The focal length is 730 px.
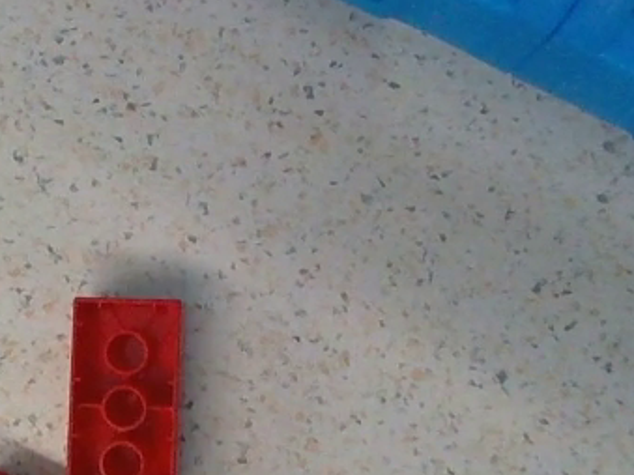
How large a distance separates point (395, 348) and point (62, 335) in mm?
107

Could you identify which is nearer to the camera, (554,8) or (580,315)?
(554,8)

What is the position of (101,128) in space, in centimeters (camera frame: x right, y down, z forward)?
(-7.1, -3.6, 23.7)

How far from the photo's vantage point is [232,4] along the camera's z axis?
0.247 metres

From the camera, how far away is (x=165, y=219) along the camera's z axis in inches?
9.27

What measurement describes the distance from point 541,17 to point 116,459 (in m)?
0.166

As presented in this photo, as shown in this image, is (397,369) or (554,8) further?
(397,369)

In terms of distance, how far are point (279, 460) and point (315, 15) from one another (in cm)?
14.7

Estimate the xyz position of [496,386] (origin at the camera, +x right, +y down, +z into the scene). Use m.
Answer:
(0.057, 0.048, 0.241)

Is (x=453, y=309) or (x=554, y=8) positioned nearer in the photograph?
(x=554, y=8)

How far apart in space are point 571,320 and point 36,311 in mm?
173

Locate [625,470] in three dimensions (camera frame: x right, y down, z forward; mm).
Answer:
(98, 75, 242)

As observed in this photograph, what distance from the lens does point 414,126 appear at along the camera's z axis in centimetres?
24.9

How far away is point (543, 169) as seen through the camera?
251mm

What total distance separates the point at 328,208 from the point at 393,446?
0.259 ft

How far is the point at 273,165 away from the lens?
0.793 ft

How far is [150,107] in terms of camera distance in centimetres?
24.0

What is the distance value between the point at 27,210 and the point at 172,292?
55mm

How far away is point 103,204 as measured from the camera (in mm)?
234

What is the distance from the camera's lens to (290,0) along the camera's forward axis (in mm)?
250

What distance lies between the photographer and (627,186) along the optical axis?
0.833 ft
